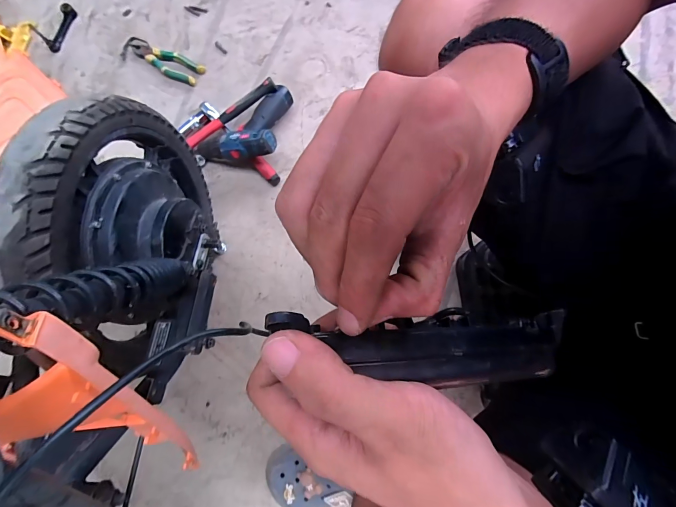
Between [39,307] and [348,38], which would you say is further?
[348,38]

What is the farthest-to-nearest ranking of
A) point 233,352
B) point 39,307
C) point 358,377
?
point 233,352 → point 39,307 → point 358,377

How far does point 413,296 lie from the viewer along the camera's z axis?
0.130 meters

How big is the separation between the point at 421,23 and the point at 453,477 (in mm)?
292

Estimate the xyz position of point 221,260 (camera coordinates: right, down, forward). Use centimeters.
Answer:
(-23.7, 1.5, 67.1)

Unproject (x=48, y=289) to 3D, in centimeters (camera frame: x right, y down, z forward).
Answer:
(-19.8, 2.5, 22.5)

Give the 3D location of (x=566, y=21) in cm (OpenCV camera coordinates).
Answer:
(12.7, -12.9, 18.2)

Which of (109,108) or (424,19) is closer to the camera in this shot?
(424,19)

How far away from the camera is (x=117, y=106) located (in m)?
0.391

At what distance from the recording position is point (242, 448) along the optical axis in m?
0.594

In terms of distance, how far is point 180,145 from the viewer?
52.9cm

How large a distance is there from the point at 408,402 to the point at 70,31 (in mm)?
1130

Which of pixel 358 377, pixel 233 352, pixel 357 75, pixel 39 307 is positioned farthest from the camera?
pixel 357 75

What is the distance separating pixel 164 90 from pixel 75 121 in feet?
1.706

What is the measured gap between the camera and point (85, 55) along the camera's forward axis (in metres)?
0.790

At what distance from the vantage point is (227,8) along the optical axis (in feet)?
2.673

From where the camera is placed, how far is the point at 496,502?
0.127 metres

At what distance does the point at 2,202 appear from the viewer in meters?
0.289

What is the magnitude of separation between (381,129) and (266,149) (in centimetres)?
56.5

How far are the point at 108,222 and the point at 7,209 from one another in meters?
0.101

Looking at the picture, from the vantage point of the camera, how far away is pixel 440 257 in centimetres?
13.5

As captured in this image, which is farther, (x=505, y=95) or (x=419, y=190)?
(x=505, y=95)

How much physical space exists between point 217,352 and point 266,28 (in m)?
0.758
